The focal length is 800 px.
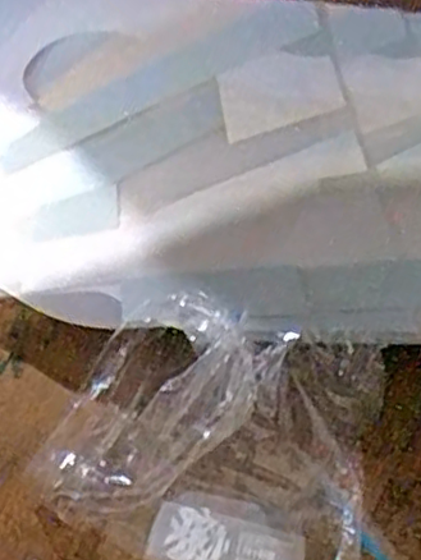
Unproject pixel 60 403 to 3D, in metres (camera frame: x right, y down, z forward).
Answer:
(-0.116, 0.096, 0.605)

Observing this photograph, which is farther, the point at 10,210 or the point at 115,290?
the point at 10,210

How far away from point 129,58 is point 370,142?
270 millimetres

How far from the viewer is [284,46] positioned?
3.015ft

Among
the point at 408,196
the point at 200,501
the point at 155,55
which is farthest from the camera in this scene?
the point at 155,55

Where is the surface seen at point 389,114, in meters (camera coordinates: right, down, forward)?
(0.183, -0.168, 0.844)

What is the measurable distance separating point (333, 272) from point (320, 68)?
11.88 inches

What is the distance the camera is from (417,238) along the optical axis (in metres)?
0.725

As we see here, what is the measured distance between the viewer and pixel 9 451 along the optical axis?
575 millimetres

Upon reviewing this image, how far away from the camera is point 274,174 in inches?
30.33

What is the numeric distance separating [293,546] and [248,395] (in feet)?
0.420

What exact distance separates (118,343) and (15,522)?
0.156 m

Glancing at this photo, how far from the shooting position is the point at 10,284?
63.8 centimetres

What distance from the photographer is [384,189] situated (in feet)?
2.549

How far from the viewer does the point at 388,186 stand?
2.569 ft

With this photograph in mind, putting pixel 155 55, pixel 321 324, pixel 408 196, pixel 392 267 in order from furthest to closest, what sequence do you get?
pixel 155 55 > pixel 408 196 > pixel 392 267 > pixel 321 324

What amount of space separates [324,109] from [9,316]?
0.392 m

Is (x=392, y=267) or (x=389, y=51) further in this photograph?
(x=389, y=51)

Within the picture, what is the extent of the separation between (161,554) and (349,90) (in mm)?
547

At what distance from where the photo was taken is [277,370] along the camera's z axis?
1.744ft

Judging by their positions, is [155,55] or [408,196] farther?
[155,55]

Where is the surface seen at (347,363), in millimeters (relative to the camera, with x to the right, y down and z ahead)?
(100, 62, 584)

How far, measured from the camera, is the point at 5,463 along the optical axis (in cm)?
56.9
